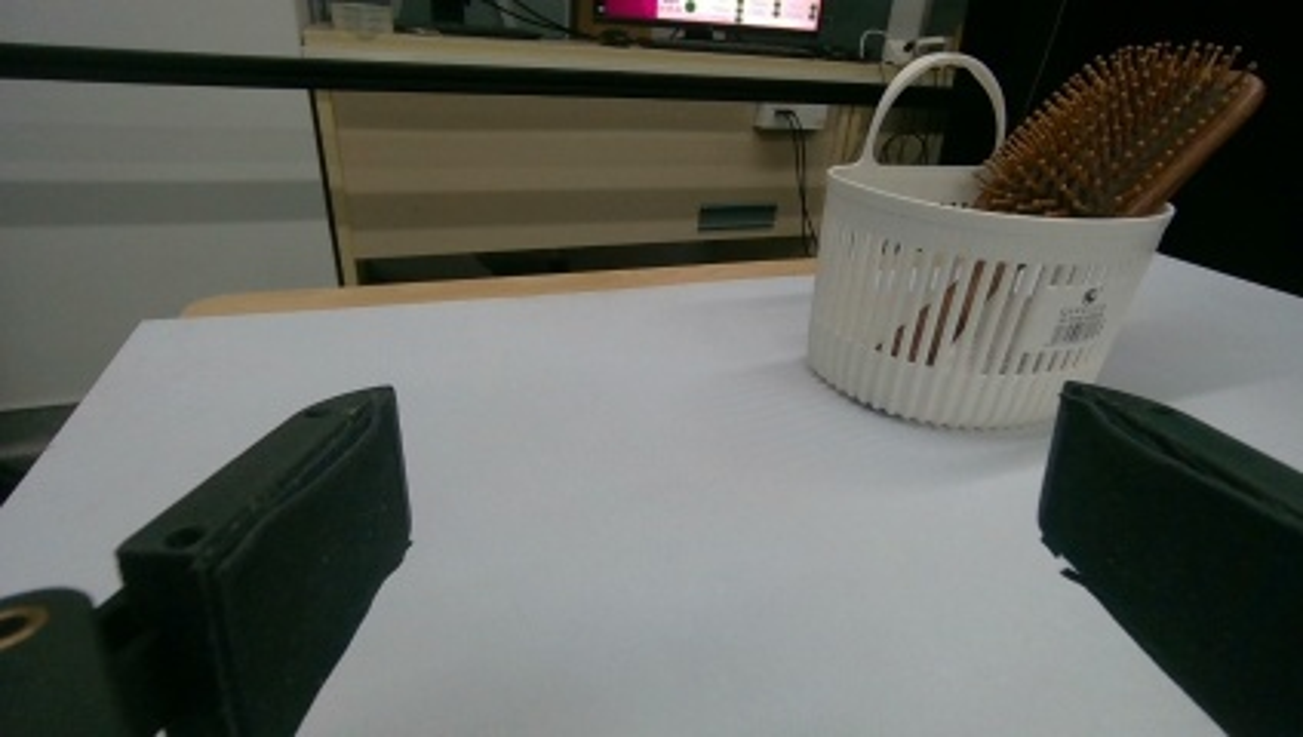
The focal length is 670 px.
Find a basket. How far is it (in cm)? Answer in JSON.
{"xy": [975, 299], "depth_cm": 27.6}
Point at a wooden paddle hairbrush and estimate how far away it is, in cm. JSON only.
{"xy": [1098, 161], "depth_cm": 31.5}
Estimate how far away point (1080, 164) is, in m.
0.319
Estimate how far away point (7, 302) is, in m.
1.134
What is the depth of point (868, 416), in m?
0.315
